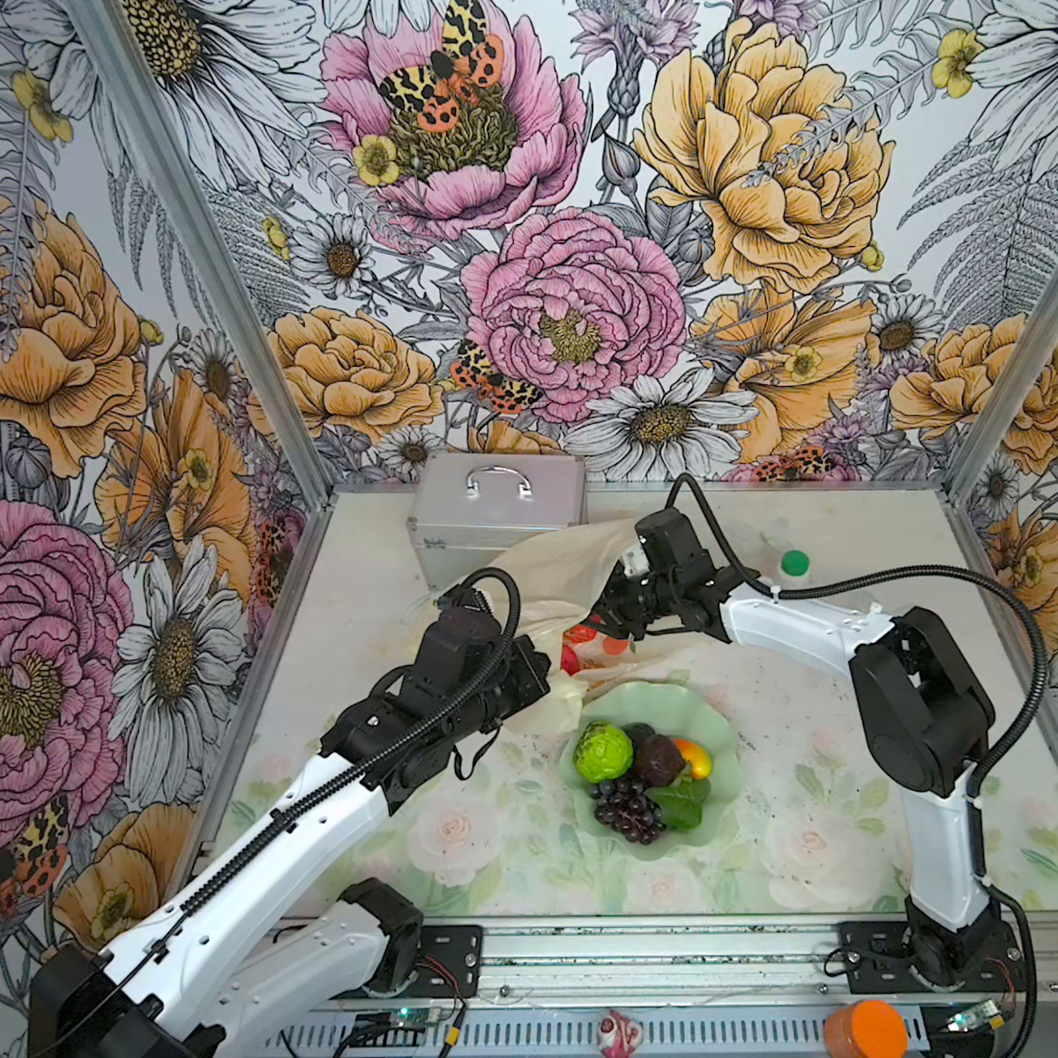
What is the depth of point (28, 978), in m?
0.647
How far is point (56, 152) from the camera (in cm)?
68.9
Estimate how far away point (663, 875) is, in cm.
80.9
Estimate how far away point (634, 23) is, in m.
0.764
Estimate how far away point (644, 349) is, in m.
1.076
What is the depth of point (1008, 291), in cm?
100.2
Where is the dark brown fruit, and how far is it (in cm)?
(660, 761), 81.0 cm
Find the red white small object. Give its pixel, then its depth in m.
(620, 1035), 0.670 m
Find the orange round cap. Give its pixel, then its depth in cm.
(870, 1027), 62.7 cm
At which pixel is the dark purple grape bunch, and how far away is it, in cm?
(622, 804), 79.5 cm
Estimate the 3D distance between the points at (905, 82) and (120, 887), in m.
1.317
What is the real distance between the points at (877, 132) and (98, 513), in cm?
103.4
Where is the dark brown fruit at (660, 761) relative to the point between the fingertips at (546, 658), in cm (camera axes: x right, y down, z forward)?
13.6, 12.9, 2.4
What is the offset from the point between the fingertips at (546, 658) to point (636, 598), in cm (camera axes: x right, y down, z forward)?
10.7, -6.8, 3.6
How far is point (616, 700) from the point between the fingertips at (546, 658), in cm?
16.7
